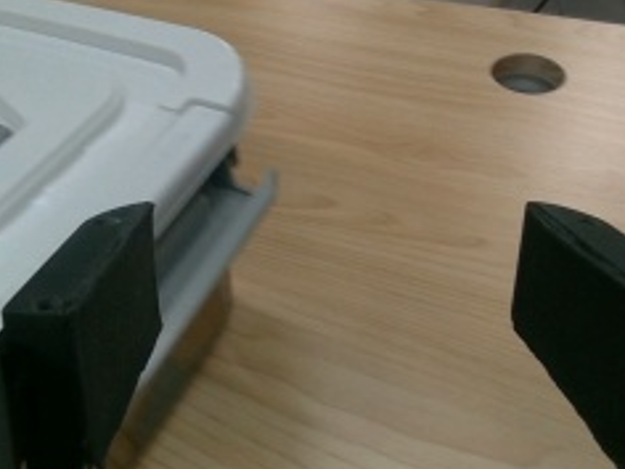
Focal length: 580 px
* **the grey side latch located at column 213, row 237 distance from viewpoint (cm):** 18.3
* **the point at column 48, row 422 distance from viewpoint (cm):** 7.0
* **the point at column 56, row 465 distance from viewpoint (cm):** 7.2
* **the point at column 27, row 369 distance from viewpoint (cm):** 6.8
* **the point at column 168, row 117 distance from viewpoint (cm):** 18.5
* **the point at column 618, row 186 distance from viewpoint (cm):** 32.7
